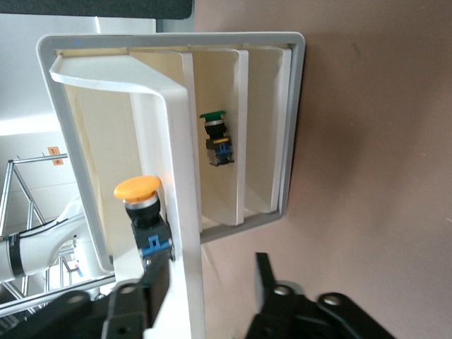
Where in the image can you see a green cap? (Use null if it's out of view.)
212,116

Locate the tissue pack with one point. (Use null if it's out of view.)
null

